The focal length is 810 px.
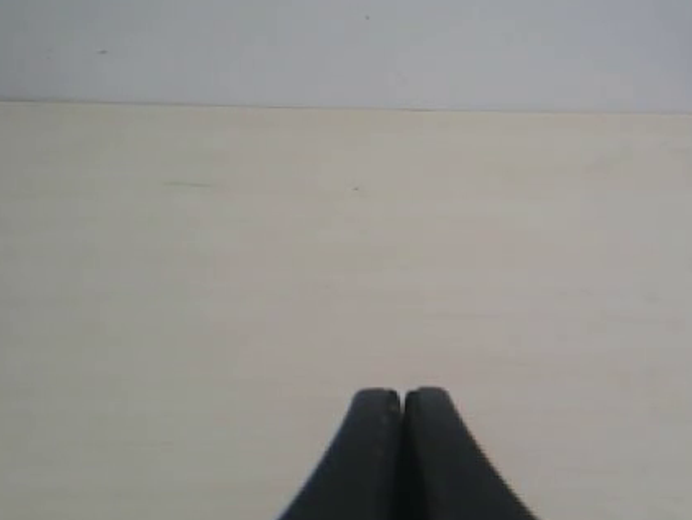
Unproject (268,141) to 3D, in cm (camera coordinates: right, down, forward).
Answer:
(-6.1, -9.3, 63.5)

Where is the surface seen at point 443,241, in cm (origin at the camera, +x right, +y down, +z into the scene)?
(6.3, -1.2, 52.1)

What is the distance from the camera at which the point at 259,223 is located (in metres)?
0.531

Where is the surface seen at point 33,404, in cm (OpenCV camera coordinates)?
(-14.3, 6.6, 38.8)

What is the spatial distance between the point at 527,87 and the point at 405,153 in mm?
143

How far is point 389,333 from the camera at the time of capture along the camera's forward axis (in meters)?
0.440

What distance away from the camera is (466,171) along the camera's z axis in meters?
0.608

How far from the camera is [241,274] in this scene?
481mm

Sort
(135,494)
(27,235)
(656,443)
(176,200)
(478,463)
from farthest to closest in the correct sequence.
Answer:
(176,200) > (27,235) > (656,443) > (135,494) > (478,463)

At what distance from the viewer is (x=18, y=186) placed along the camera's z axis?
557mm

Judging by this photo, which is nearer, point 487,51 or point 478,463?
point 478,463

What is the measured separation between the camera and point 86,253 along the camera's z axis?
1.620ft

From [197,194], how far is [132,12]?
0.179 metres

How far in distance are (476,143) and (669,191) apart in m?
0.154

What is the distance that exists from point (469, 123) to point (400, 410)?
60.0 centimetres

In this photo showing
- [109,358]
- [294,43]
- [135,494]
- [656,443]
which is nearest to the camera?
[135,494]

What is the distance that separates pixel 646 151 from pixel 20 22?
0.508m

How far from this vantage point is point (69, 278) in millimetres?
472

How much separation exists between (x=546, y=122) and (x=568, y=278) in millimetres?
243

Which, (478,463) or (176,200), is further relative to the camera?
(176,200)

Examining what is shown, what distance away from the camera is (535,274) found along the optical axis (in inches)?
19.45

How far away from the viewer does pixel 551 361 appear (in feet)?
1.402

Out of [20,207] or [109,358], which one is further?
[20,207]
